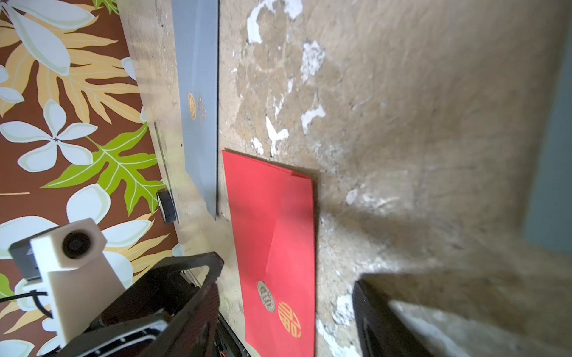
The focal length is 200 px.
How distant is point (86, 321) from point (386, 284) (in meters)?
0.229

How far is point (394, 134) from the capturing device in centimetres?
6.9

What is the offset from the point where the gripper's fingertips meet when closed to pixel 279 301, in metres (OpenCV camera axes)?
(-0.004, 0.034, 0.052)

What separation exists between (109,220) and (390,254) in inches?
25.74

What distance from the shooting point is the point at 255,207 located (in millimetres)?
145

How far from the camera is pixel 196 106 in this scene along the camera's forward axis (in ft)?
0.665

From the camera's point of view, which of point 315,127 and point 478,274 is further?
point 315,127

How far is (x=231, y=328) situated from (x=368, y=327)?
311 millimetres

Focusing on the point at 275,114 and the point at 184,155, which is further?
the point at 184,155

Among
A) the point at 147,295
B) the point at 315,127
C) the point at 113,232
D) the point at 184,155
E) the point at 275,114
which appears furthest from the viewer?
the point at 113,232

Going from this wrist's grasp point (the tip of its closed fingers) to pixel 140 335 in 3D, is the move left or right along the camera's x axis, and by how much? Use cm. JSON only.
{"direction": "left", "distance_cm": 9.2}

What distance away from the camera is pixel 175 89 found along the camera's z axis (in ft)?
0.842

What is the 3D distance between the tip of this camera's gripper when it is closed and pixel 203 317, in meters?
0.037

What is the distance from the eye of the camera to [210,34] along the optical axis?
0.151 meters

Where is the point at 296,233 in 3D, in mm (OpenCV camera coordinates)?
(7, 29, 113)

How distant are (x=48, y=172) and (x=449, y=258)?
695 mm

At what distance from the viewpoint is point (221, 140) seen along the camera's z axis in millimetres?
182

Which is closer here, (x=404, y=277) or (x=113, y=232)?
(x=404, y=277)

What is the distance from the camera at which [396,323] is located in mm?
69

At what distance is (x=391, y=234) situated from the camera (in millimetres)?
78

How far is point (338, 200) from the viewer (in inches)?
3.73

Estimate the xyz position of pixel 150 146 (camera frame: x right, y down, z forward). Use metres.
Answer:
(-0.379, -0.084, 0.568)

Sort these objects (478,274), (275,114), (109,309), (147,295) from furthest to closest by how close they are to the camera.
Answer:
(147,295), (109,309), (275,114), (478,274)

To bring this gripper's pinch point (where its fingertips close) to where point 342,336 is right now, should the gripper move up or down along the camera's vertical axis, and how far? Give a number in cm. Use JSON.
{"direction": "down", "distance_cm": 3.4}

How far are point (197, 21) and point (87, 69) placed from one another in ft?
1.778

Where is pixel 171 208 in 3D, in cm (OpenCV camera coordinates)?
(-27.6, 7.0, 48.7)

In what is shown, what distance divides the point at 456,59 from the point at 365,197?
4.9 centimetres
